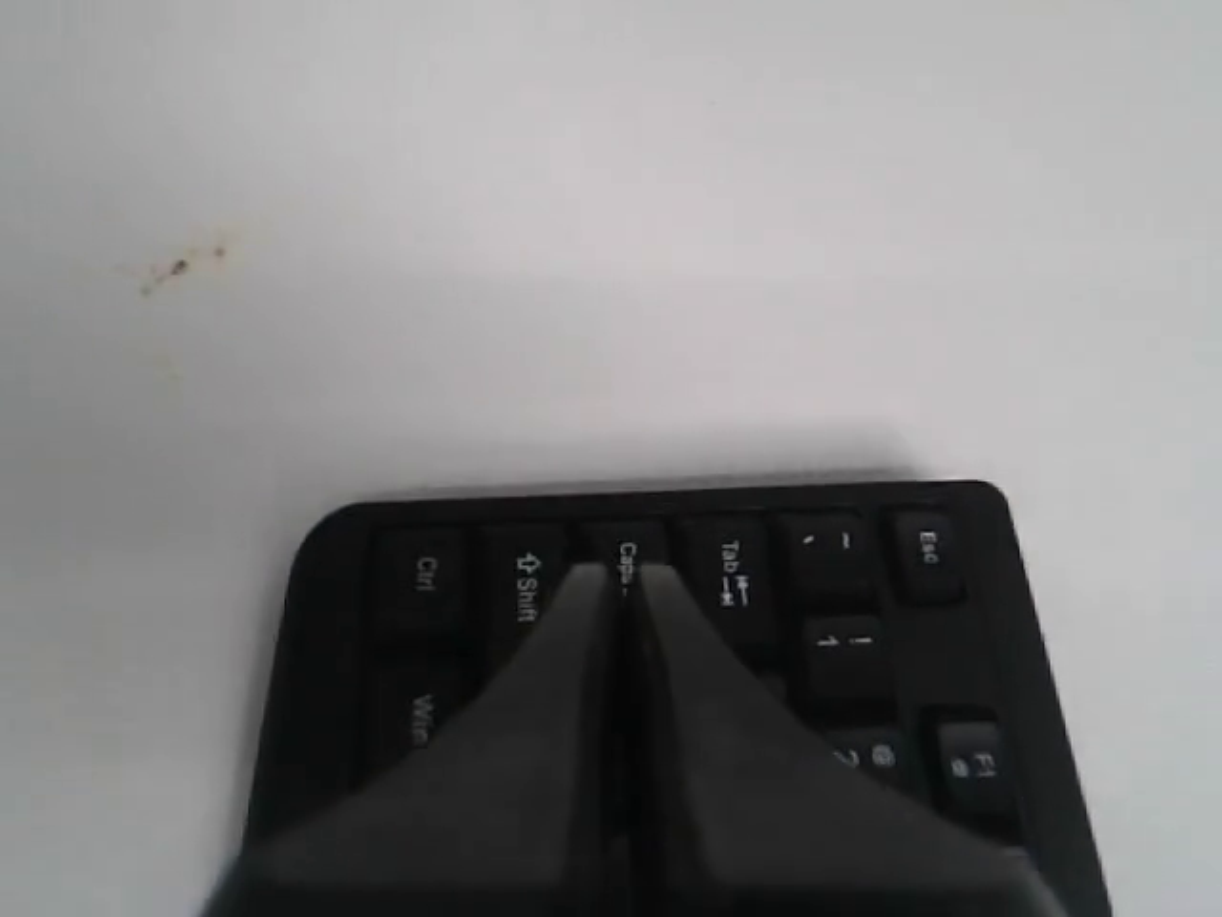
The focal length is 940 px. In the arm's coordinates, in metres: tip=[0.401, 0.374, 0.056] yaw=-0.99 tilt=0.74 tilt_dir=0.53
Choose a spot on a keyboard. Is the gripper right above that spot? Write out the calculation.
Keyboard: at (875, 606)
Where the gripper would land: (591, 726)
Error right in the picture ≈ 0.052 m
Error up in the picture ≈ 0.021 m
Picture right, in the arm's axes = (cos(yaw), sin(yaw)) = (cos(-0.99), sin(-0.99)) = (0.549, -0.836)
Picture up, in the arm's axes = (-sin(yaw), cos(yaw)) = (0.836, 0.549)
Move = error right × picture right + error up × picture up = 0.052 × (0.549, -0.836) + 0.021 × (0.836, 0.549) = (0.046, -0.032) m
Goal = tip + move = (0.401, 0.374) + (0.046, -0.032) = (0.447, 0.342) m
Distance to move = √(0.046² + (-0.032)²) = 0.056 m
Lined up (within 0.02 m)? 0.056 ≥ 0.02, so no
